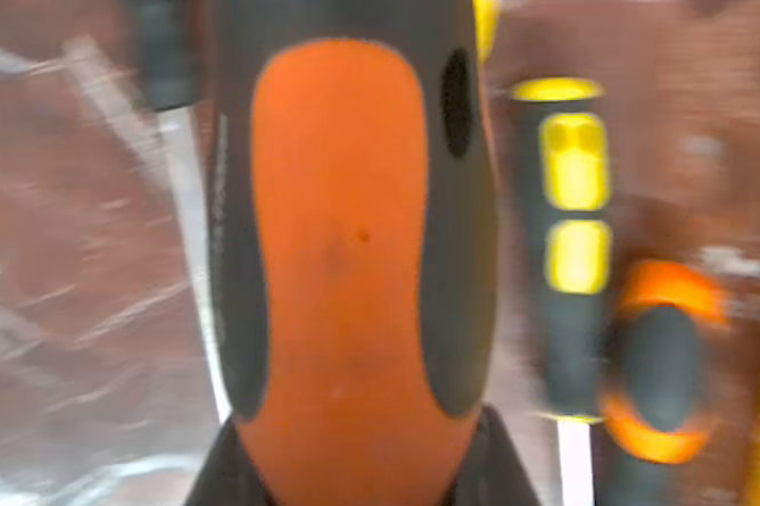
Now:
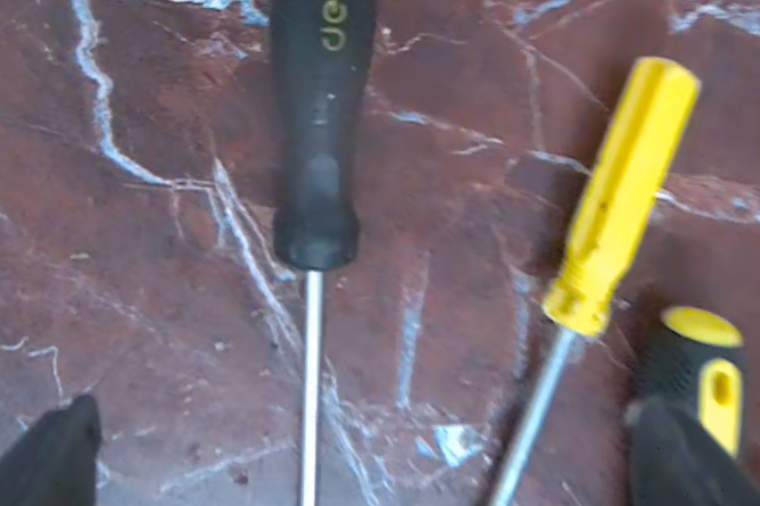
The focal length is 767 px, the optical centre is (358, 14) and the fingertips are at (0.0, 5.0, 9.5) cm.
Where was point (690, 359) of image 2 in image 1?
[532, 119]
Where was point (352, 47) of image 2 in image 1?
out of view
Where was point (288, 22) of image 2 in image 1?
out of view
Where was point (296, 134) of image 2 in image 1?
out of view
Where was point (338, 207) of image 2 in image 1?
[177, 49]
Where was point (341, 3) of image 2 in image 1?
out of view
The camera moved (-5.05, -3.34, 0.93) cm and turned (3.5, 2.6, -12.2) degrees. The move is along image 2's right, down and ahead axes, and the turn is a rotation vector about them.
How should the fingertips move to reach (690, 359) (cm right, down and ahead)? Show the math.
Match in image 1: (532, 119)
Lens distortion: small
With the camera's turn undone = (532, 119) rotated by (-3.5, -2.6, 12.2) degrees = (467, 197)
Disparity in x = 467 - 690 = -223 px
Pixels from centre = 467 - 358 = 109 px
Depth = (focal length · move right - pixels from centre · move ahead) / disparity = (767 · (-5.05) - 109 · 0.93) / (-223) = (-3873.35 - 101.37) / (-223) = -3974.72 / (-223) = 17.8 cm
Right of the camera ≈ 7.7 cm
Down from the camera ≈ 7.5 cm
Offset = (right, down, depth) - fingertips = (7.7, 7.5, 17.8) - (0.0, 5.0, 9.5) = (7.7, 2.5, 8.3) cm
Would closing now pinch that exact spot? no
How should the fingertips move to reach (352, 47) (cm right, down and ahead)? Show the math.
Match in image 1: out of view, so can't triangulate
Depth by eye ≈ 17.6 cm
Right of the camera = (x - centre x) · depth / focal length = (352 - 358) · 17.6 / 767 = -0.1 cm
Down from the camera = (y - centre y) · depth / focal length = (47 - 14) · 17.6 / 767 = 0.8 cm
Offset = (right, down, depth) - fingertips = (-0.1, 0.8, 17.6) - (0.0, 5.0, 9.5) = (-0.1, -4.2, 8.1) cm
Would closing now pinch that exact spot? no
